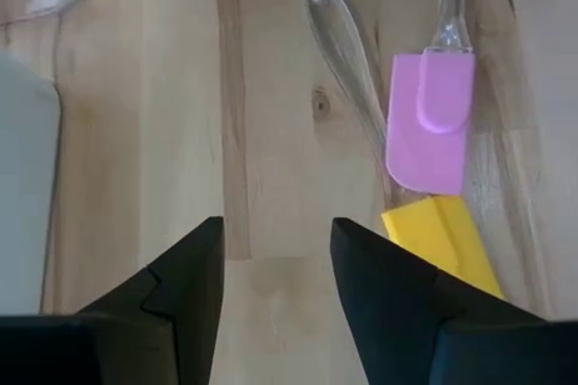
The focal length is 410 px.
[request] What's the camera depth reading for the pink spatula seen at <428, 123>? Answer in a sentence.
[reply] The image puts the pink spatula seen at <428, 123> at a depth of 16.3cm.
[request] How far do you have to raise or lower the gripper, in its own frame, to point straight at the pink spatula seen at <428, 123>? Answer in a sentence.
[reply] Seen from the wrist camera, the pink spatula seen at <428, 123> sits off the gripper axis vertically, at 1.5cm up.
[request] The pink spatula seen at <428, 123> is on the left or the right of the end effector? Answer in a sentence.
[reply] To center on the pink spatula seen at <428, 123>, the arm must translate right.
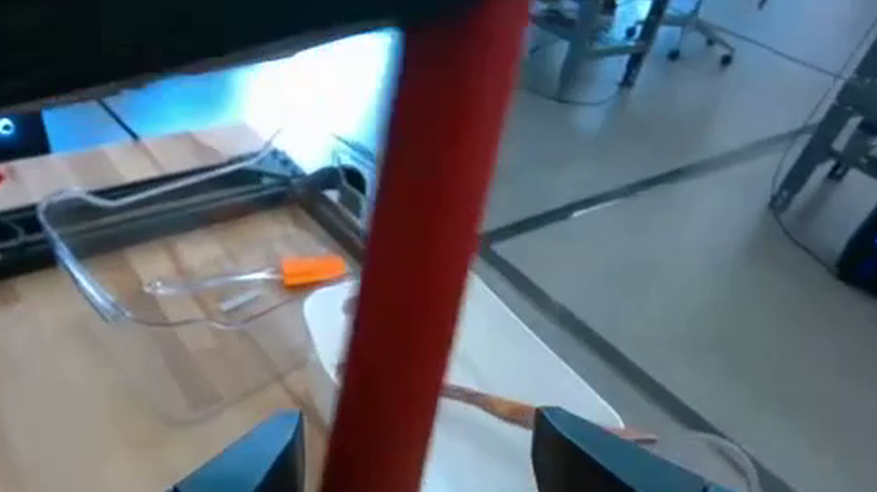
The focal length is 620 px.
[request] What's the camera depth reading for the white rectangular tray seen at <481, 454>? Answer in a sentence.
[reply] The image puts the white rectangular tray seen at <481, 454> at a depth of 43.7cm.
[request] How far do you have to raise or lower the gripper, in its own frame, to point straight at the white rectangular tray seen at <481, 454>? Answer in a sentence.
[reply] Seen from the wrist camera, the white rectangular tray seen at <481, 454> sits off the gripper axis vertically, at 17.7cm down.
[request] The white rectangular tray seen at <481, 454> is on the left or the right of the end effector? Answer in a sentence.
[reply] To center on the white rectangular tray seen at <481, 454>, the arm must translate right.
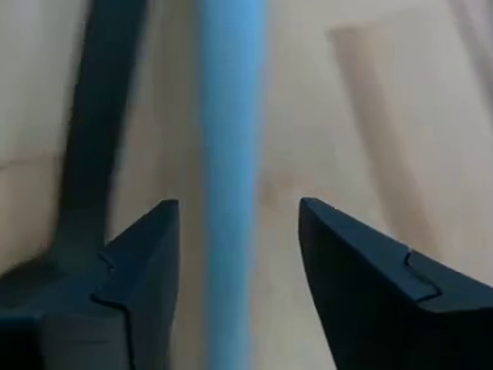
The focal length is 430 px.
[request] What's the camera depth reading for the pale blue-grey handle seen at <229, 88>? Answer in a sentence.
[reply] The image puts the pale blue-grey handle seen at <229, 88> at a depth of 13.1cm.
[request] How far do you have to raise or lower the gripper, in its own frame, to point straight at the pale blue-grey handle seen at <229, 88>? Answer in a sentence.
[reply] Seen from the wrist camera, the pale blue-grey handle seen at <229, 88> sits off the gripper axis vertically, at 2.7cm up.
